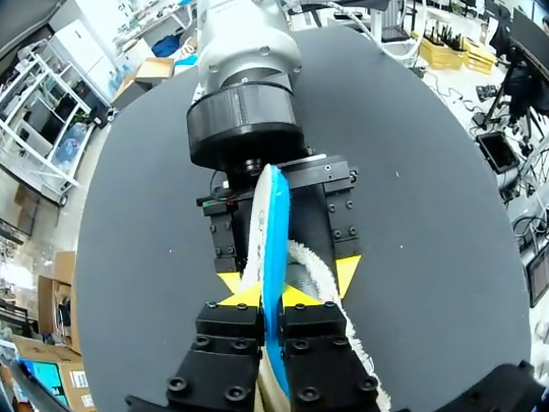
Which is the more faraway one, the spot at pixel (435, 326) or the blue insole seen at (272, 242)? The spot at pixel (435, 326).
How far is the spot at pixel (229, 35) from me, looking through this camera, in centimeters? Roughly 12.8 centimeters.
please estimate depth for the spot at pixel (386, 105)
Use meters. Roughly 0.239 meters.
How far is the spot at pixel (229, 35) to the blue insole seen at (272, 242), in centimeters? Roughly 15.9 centimeters.
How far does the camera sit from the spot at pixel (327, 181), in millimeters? Roughly 148 millimeters.
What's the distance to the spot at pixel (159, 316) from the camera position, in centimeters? Roughly 19.9 centimeters.
